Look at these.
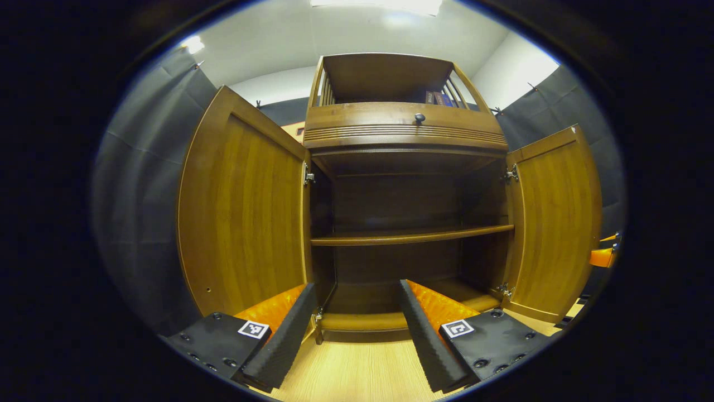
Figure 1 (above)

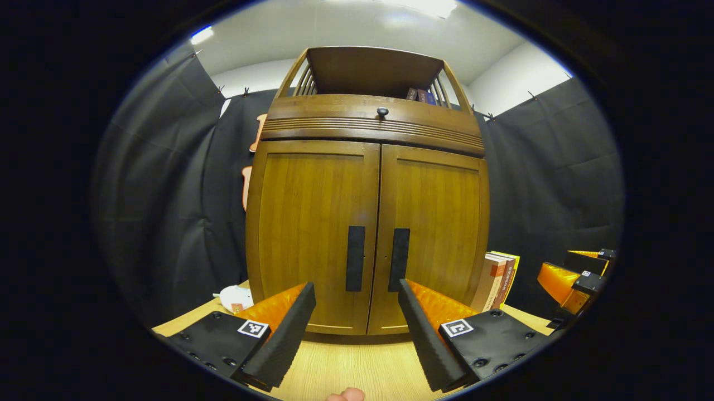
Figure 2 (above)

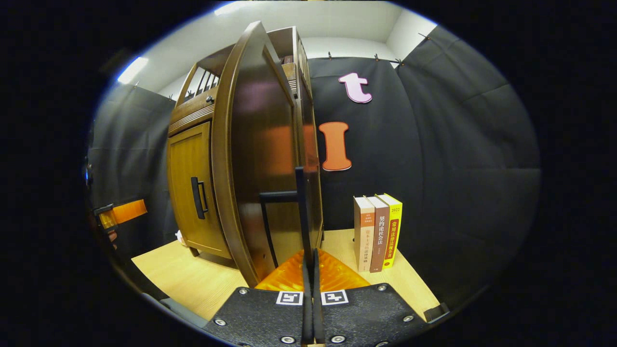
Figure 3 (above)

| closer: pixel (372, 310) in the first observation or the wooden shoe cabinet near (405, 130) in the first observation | The wooden shoe cabinet near (405, 130) in the first observation. |
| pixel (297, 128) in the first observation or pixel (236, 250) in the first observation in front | Pixel (236, 250) in the first observation. |
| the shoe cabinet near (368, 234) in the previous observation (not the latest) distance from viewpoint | 341 millimeters. |
